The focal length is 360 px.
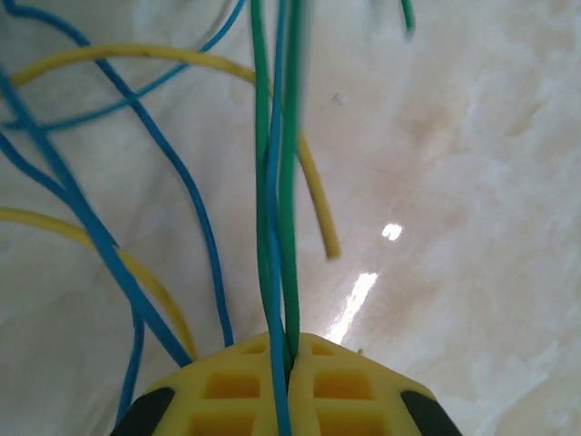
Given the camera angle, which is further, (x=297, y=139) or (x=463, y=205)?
(x=463, y=205)

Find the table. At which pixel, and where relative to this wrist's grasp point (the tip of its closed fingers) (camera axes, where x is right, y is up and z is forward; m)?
(472,182), offset (0.072, 0.049, 0.044)

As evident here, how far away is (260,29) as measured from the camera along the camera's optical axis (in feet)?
0.393

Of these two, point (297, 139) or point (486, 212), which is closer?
point (297, 139)

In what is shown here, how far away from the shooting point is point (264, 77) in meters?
0.118

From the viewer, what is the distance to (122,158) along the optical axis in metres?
0.109

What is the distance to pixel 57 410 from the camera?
0.340 feet

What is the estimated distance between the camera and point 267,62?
0.118 m

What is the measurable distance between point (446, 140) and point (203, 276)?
102mm

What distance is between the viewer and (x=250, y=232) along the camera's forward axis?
0.118 metres

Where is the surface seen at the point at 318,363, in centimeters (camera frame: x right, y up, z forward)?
(0.7, -3.0, 7.4)

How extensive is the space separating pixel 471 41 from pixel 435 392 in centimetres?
13.6

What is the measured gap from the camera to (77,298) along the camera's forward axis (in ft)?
0.346

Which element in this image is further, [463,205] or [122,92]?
[463,205]

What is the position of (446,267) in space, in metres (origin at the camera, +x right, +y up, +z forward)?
(0.061, -0.018, 0.134)

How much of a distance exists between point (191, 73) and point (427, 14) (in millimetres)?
92

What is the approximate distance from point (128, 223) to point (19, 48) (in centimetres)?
5.9

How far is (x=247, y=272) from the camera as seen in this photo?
0.117 meters
